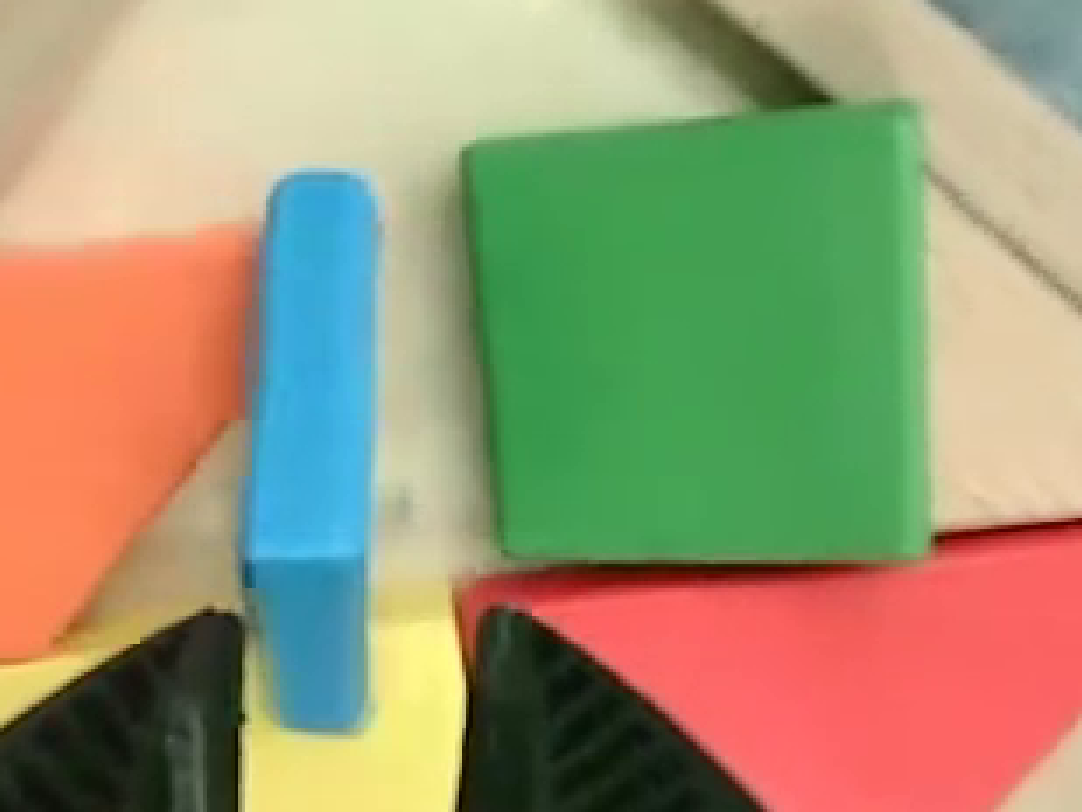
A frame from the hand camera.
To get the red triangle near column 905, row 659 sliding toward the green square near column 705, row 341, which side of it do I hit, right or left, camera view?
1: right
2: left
1
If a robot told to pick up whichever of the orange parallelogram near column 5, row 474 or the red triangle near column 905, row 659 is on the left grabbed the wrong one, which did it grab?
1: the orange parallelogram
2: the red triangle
2
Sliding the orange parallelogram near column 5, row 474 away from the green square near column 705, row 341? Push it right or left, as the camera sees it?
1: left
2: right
1
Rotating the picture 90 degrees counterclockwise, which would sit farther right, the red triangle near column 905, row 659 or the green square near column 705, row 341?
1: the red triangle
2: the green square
1
